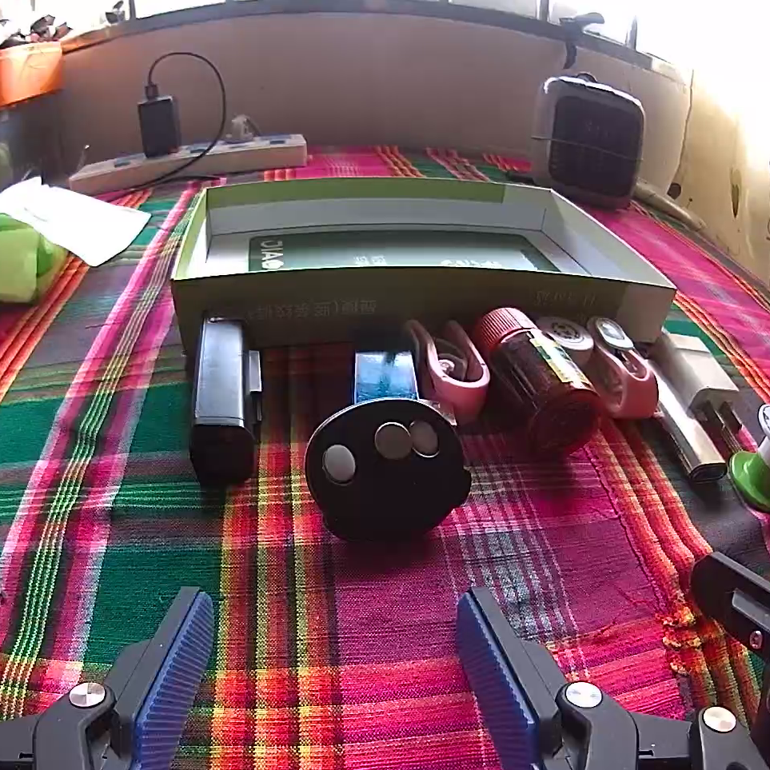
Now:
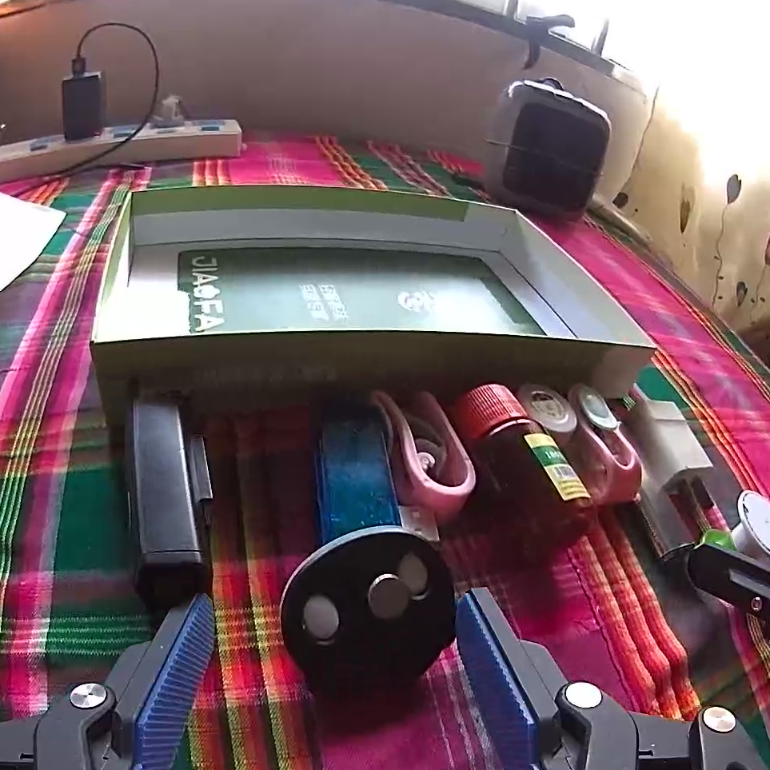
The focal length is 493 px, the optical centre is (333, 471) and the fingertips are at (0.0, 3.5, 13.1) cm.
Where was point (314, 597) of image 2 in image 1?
[333, 446]
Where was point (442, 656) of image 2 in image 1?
[454, 516]
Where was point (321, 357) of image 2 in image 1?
[362, 294]
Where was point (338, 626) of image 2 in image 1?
[354, 471]
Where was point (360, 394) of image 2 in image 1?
[396, 324]
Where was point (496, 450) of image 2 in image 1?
[509, 356]
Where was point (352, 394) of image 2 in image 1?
[389, 324]
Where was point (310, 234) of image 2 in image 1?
[366, 220]
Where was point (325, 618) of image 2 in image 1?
[342, 464]
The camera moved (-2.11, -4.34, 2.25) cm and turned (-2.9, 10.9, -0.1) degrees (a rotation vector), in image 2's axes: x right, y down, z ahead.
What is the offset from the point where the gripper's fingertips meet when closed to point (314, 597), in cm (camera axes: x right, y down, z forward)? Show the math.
Same point in image 1: (333, 446)
Lens distortion: small
With the camera's turn undone = (333, 446) rotated by (2.9, -10.9, 0.1) degrees = (238, 420)
Disparity in y = 420 - 597 = -177 px
Pixels from centre = 420 - 471 = -51 px
Depth = (focal length * move down - pixels from centre * move ahead) / disparity = (493 * (-4.34) - (-51) * 2.25) / (-177) = (-2139.62 - (-114.75)) / (-177) = -2024.87 / (-177) = 11.4 cm
Right of the camera = (x - centre x) * depth / focal length = (314 - 333) * 11.4 / 493 = -0.4 cm
Down from the camera = (y - centre y) * depth / focal length = (597 - 471) * 11.4 / 493 = 2.9 cm
Offset = (right, down, depth) - fingertips = (-0.4, 2.9, 11.4) - (0.0, 3.5, 13.1) = (-0.4, -0.6, -1.7) cm
Is that point where the fingertips would close? yes
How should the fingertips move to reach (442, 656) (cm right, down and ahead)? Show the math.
Same point in image 1: (454, 516)
Lens distortion: too large to triangulate
Depth ≈ 12.7 cm
Right of the camera ≈ 3.0 cm
Down from the camera ≈ 5.1 cm
Offset = (right, down, depth) - fingertips = (3.0, 5.1, 12.7) - (0.0, 3.5, 13.1) = (3.0, 1.6, -0.4) cm
Is that point where the fingertips would close? maybe
